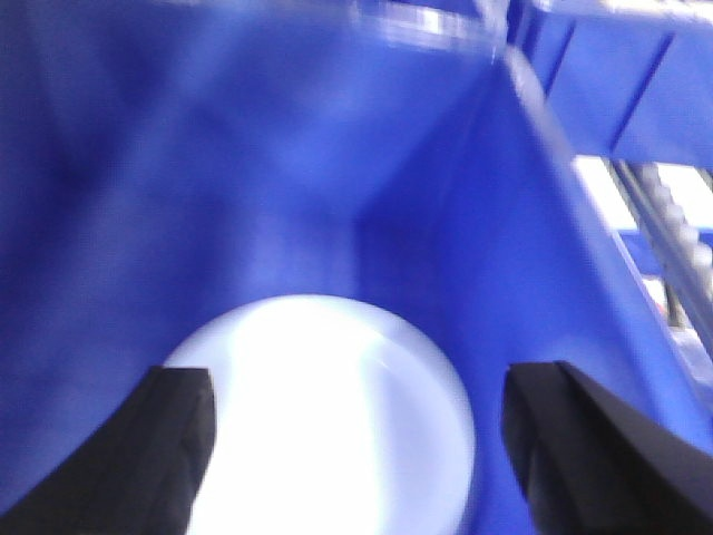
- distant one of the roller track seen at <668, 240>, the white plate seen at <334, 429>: roller track
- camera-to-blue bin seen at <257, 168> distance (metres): 0.445
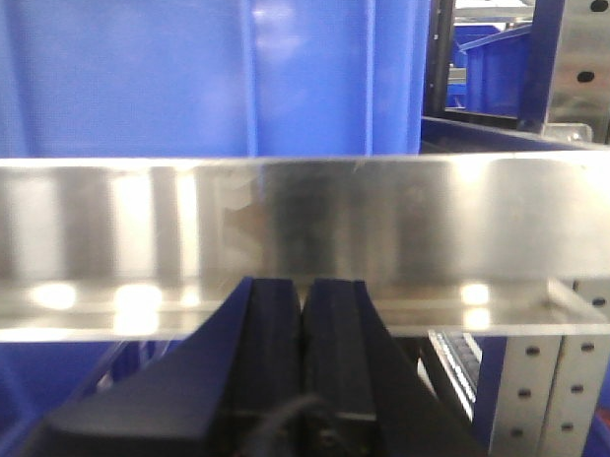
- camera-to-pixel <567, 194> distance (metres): 0.243
